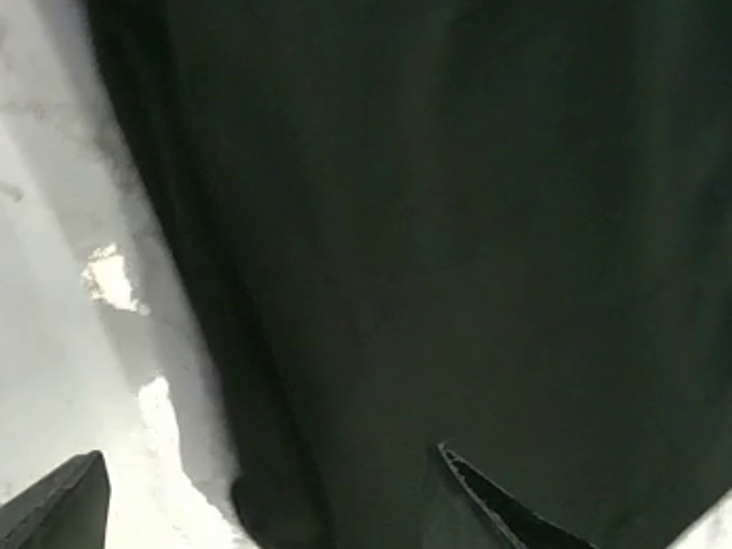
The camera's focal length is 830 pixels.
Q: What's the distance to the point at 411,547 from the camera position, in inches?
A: 8.3
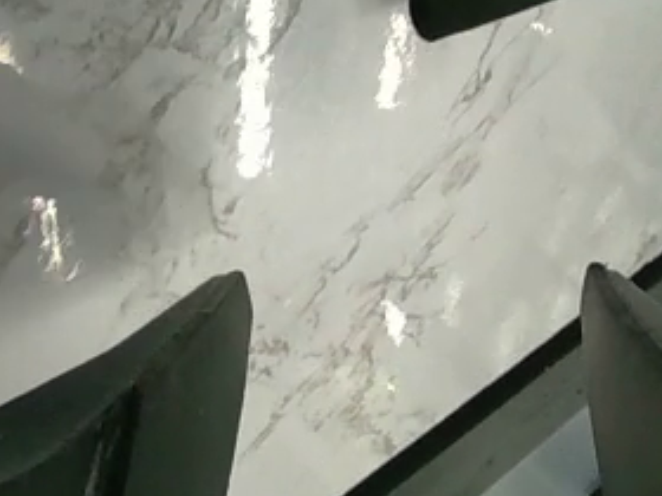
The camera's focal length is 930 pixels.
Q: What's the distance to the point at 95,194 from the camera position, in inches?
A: 5.5
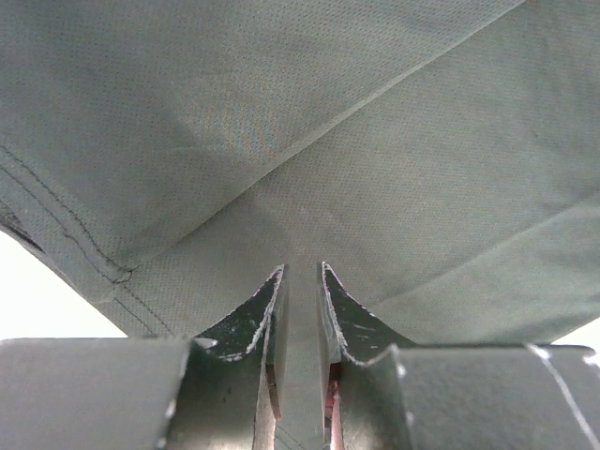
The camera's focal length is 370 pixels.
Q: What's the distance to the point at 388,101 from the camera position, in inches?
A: 6.0
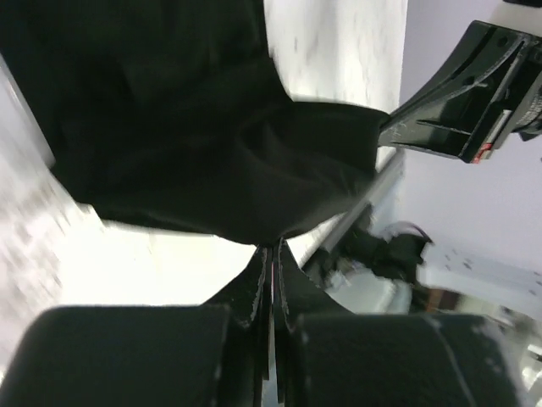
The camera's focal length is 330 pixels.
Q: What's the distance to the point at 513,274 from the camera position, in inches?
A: 19.3
